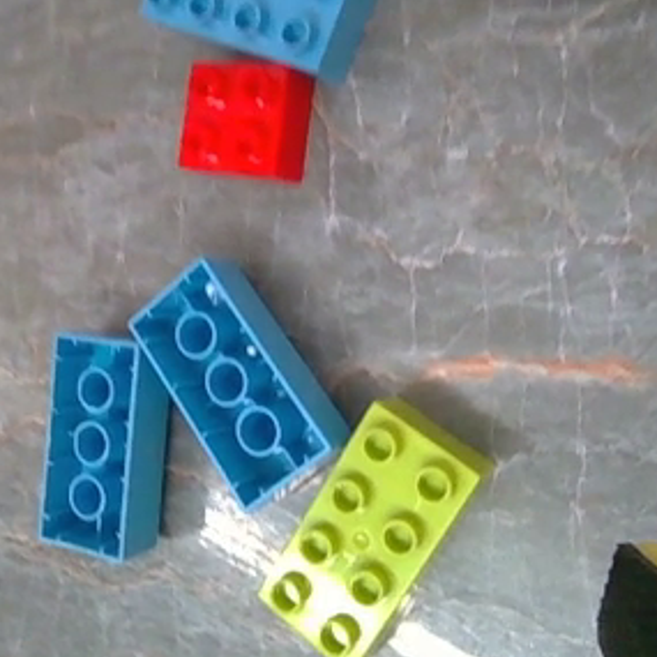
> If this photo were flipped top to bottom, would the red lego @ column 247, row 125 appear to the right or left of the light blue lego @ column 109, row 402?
right
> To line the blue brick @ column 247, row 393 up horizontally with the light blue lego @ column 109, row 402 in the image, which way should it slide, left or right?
left
